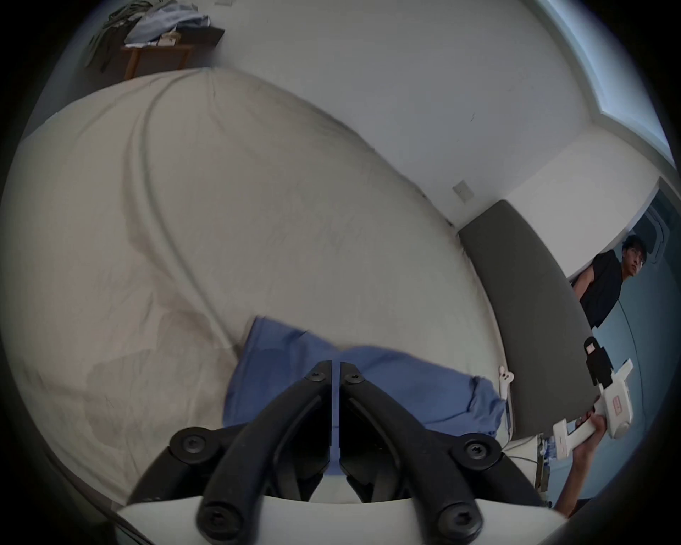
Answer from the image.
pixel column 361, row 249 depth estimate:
39.0 cm.
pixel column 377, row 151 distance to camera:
111.8 cm.
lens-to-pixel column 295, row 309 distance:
23.2 cm.
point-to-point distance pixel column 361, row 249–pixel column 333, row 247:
7.5 cm.
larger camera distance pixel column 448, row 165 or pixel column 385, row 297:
Pixel column 448, row 165.
